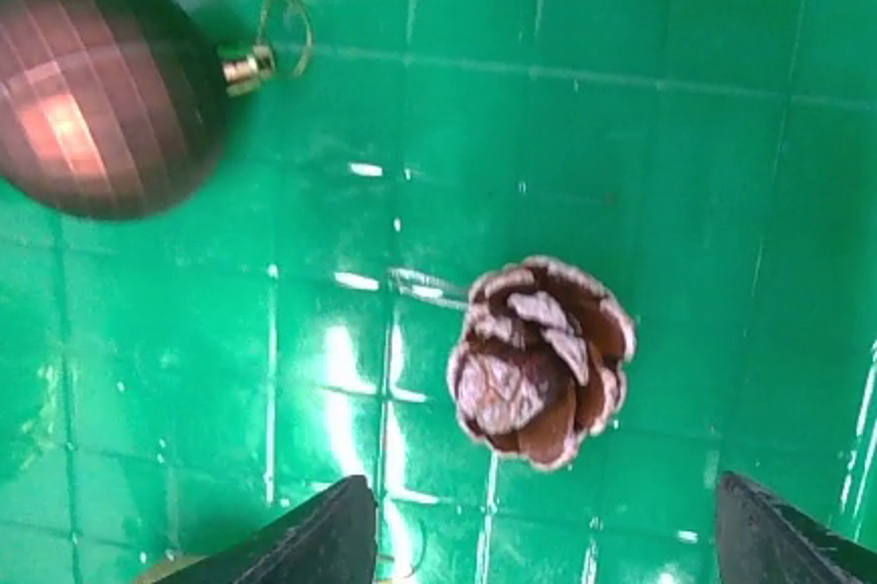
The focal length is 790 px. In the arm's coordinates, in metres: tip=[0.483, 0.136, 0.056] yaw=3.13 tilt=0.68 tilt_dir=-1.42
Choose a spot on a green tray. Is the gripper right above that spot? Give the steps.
Green tray: at (857, 144)
Where the gripper would land: (548, 478)
Error right in the image ≈ 0.062 m
Error up in the image ≈ 0.066 m
Image right, in the arm's axes = (cos(yaw), sin(yaw)) = (cos(3.13), sin(3.13)) = (-1.000, 0.012)
Image up, in the arm's axes = (-sin(yaw), cos(yaw)) = (-0.012, -1.000)
Move = error right × image right + error up × image up = 0.062 × (-1.000, 0.012) + 0.066 × (-0.012, -1.000) = (-0.063, -0.065) m
Goal = tip + move = (0.483, 0.136) + (-0.063, -0.065) = (0.420, 0.071) m
Length of the move = √((-0.063)² + (-0.065)²) = 0.091 m
Lined up (within 0.02 m)? 0.091 ≥ 0.02, so no
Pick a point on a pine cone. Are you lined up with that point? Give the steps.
Pine cone: at (548, 336)
Where the gripper would land: (548, 478)
Error right in the image ≈ 0.001 m
Error up in the image ≈ 0.029 m
Image right, in the arm's axes = (cos(yaw), sin(yaw)) = (cos(3.13), sin(3.13)) = (-1.000, 0.012)
Image up, in the arm's axes = (-sin(yaw), cos(yaw)) = (-0.012, -1.000)
Move = error right × image right + error up × image up = 0.001 × (-1.000, 0.012) + 0.029 × (-0.012, -1.000) = (-0.001, -0.029) m
Goal = tip + move = (0.483, 0.136) + (-0.001, -0.029) = (0.482, 0.107) m
Length of the move = √((-0.001)² + (-0.029)²) = 0.029 m
Lined up (within 0.02 m)? 0.029 ≥ 0.02, so no
